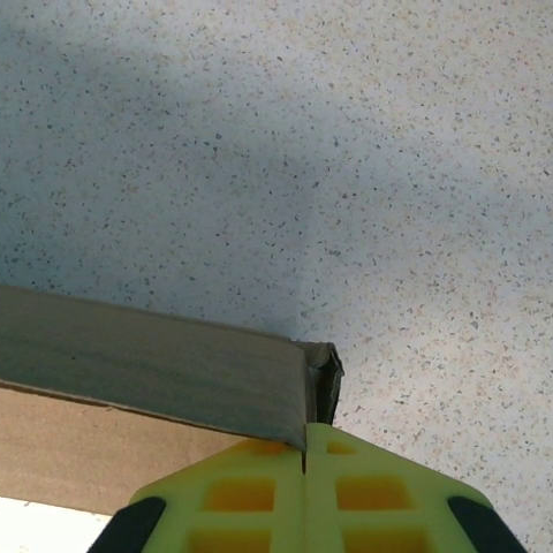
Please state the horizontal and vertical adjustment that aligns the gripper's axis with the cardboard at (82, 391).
left 40 millimetres and up 18 millimetres
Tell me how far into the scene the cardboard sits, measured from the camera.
81 millimetres
